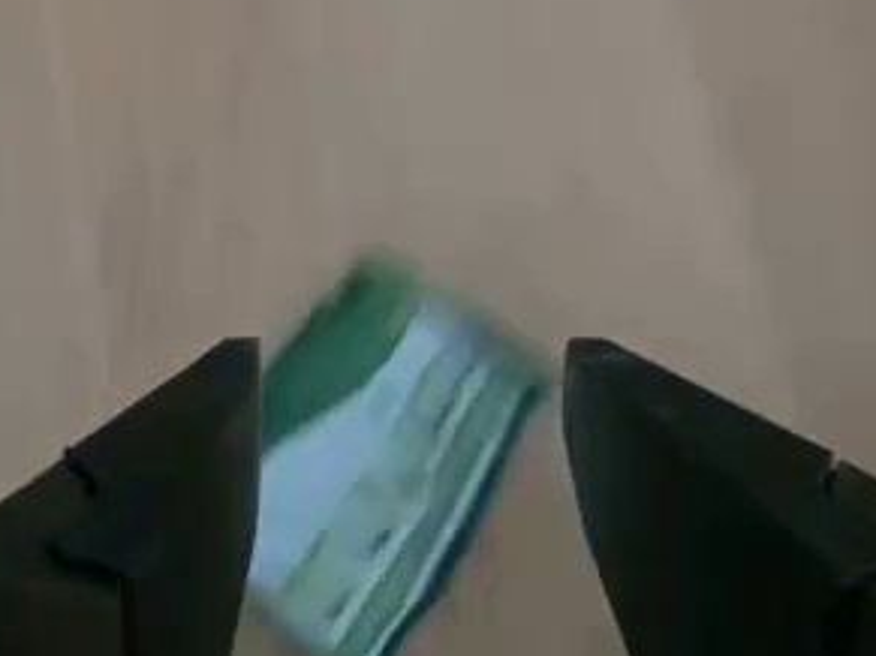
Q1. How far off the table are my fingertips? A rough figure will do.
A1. 1 inch

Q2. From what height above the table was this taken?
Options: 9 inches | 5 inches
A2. 5 inches

